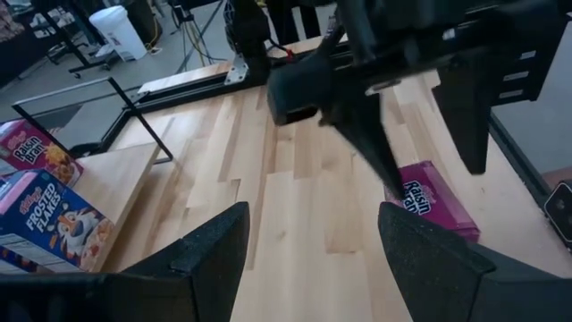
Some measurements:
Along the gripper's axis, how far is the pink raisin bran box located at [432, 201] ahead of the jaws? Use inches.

3.4

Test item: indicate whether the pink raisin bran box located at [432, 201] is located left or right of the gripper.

right

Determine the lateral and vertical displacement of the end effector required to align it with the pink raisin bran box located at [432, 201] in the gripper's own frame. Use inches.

right by 3.6 / down by 1.6

